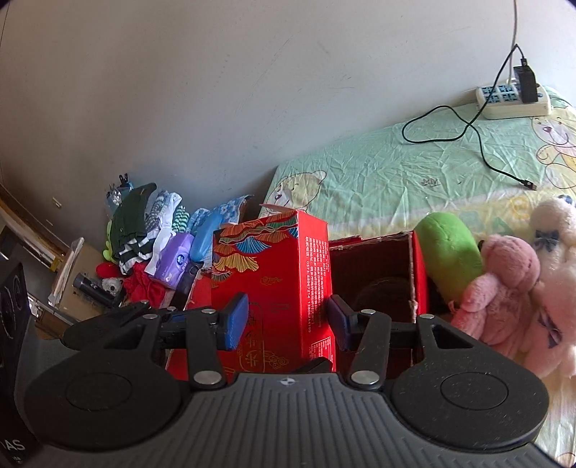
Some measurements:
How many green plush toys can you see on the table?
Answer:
Just one.
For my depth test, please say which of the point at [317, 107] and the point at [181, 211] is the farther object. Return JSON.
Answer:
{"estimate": "point at [181, 211]"}
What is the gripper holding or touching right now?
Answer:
It is holding a red box between its black fingers.
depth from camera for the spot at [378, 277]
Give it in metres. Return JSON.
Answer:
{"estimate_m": 0.286}
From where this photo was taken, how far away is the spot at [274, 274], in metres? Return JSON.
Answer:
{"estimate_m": 0.136}
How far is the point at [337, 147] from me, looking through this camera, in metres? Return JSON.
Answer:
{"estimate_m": 0.614}
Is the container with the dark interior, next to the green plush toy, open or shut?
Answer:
It is open, with its dark inside showing.
